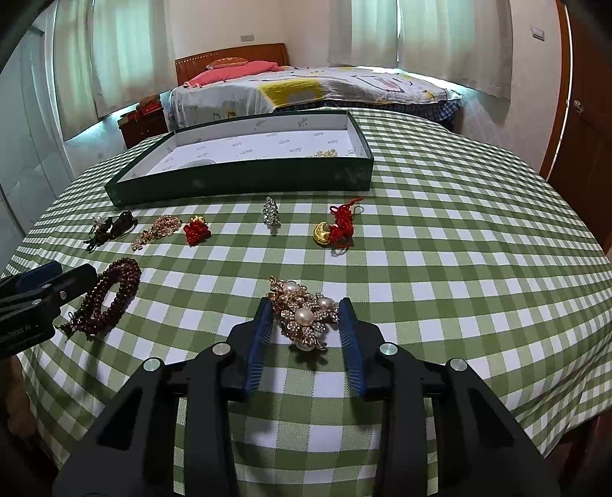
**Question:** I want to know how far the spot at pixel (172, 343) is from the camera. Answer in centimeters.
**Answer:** 12

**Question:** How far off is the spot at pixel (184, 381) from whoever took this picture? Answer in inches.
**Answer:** 2

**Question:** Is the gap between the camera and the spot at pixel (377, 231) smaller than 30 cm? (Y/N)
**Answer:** Y

